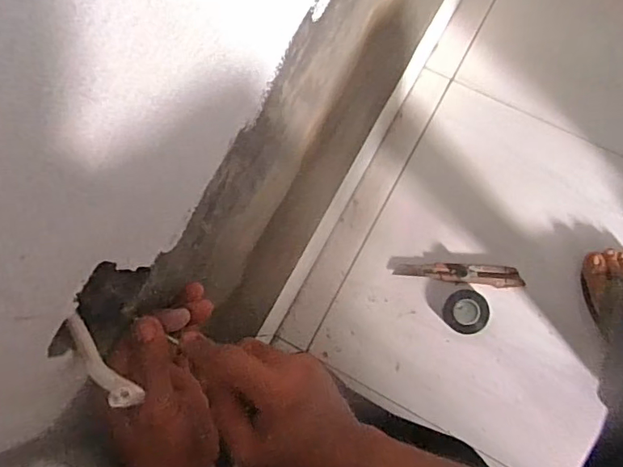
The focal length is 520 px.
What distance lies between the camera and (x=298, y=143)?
0.508 meters

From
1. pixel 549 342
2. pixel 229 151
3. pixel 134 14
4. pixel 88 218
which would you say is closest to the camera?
pixel 134 14

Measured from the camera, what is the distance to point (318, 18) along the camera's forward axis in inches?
16.34

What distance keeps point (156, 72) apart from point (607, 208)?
719 millimetres

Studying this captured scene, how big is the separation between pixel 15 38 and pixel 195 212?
0.202 metres

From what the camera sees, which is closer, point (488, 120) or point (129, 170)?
point (129, 170)

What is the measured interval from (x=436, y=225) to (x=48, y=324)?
616 mm

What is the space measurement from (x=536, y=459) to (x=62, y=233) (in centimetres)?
72.2

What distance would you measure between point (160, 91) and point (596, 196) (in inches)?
27.98

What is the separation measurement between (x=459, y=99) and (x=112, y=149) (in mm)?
682

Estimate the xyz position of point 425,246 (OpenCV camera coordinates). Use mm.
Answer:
(180, 21, 806)

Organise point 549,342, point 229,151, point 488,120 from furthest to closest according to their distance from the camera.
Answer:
point 488,120 → point 549,342 → point 229,151

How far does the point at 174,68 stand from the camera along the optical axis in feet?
0.939

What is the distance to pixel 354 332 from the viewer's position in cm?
81.6

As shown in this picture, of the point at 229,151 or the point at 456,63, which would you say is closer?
the point at 229,151

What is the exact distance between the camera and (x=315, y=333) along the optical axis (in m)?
0.828

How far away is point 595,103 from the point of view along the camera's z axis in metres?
0.960

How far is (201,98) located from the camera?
12.78 inches

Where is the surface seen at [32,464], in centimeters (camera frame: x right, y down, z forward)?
(-17.2, 14.4, 34.0)

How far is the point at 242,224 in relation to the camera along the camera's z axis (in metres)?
0.483

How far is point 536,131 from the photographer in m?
0.807

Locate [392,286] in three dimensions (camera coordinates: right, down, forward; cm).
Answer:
(12.9, 8.4, 81.5)

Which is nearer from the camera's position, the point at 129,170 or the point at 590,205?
the point at 129,170
